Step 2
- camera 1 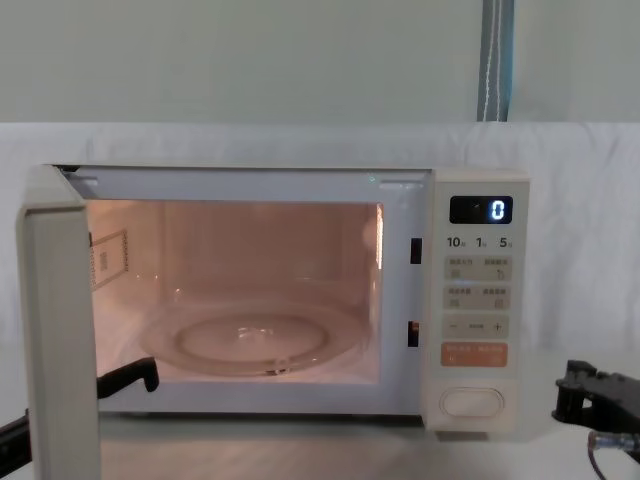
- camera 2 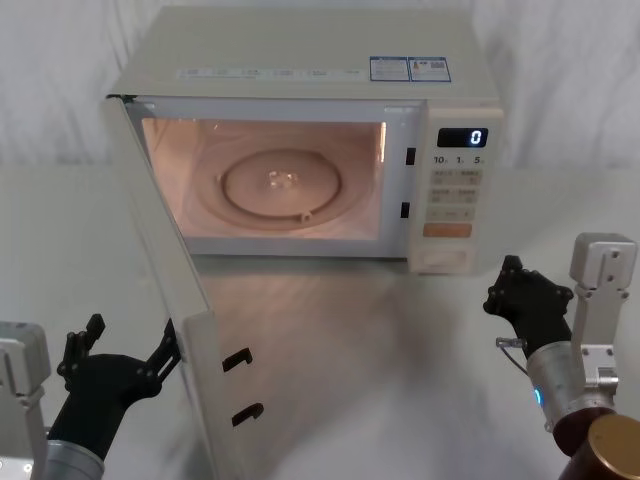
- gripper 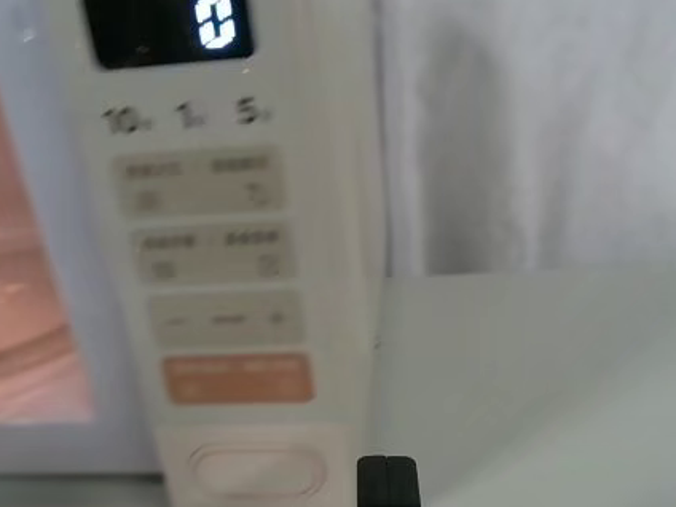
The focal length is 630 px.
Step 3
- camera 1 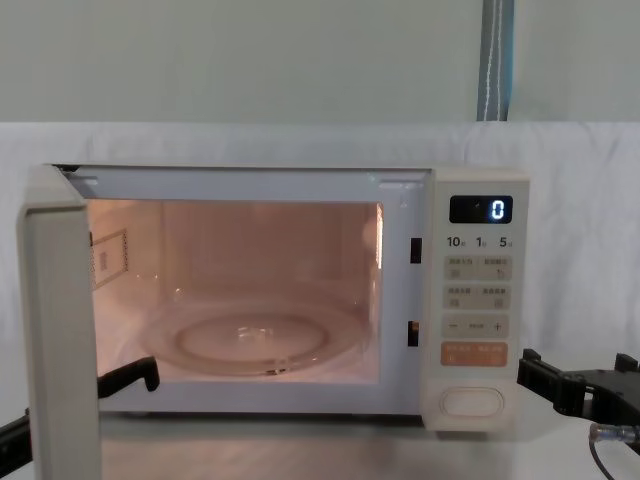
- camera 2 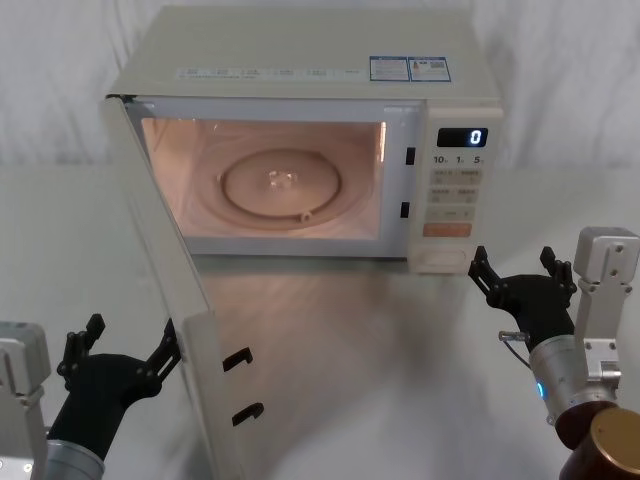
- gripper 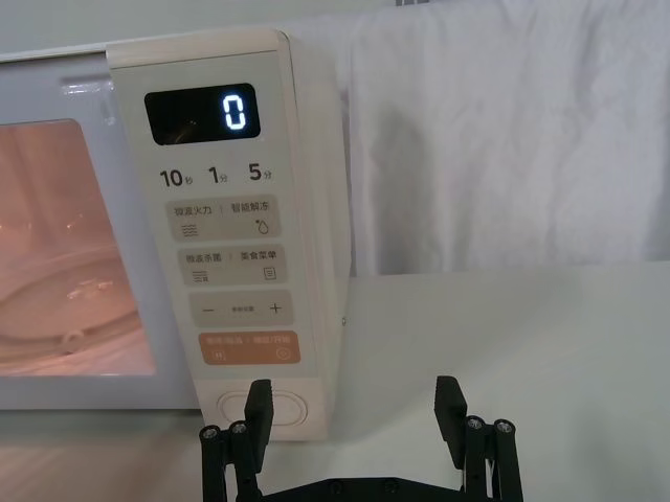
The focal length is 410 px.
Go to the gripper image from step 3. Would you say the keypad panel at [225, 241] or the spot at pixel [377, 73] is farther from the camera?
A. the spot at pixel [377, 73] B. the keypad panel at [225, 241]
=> A. the spot at pixel [377, 73]
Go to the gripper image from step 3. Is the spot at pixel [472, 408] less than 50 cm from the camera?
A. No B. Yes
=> B. Yes
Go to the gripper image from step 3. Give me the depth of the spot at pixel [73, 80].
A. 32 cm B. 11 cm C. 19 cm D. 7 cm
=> C. 19 cm
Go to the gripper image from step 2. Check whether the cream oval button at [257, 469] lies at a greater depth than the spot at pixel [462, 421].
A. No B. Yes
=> A. No
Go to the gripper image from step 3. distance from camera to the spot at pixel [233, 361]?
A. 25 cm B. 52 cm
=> A. 25 cm
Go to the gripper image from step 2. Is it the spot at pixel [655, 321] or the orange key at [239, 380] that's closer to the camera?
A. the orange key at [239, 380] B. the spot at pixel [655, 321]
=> A. the orange key at [239, 380]
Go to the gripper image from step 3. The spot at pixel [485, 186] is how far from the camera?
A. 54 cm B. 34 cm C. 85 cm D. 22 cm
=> A. 54 cm
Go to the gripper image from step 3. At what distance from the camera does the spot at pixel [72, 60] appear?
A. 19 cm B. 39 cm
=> A. 19 cm
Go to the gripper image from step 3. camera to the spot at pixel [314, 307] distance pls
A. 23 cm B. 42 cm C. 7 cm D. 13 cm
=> A. 23 cm
